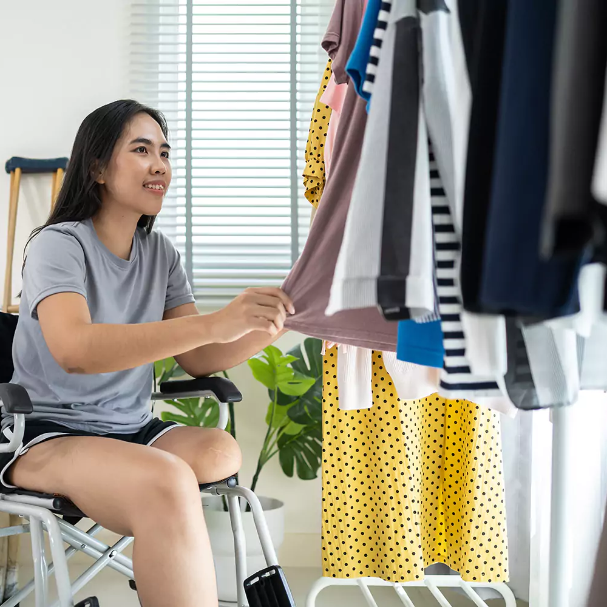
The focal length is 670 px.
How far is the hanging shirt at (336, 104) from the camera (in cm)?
138.5
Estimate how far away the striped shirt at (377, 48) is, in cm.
79.3
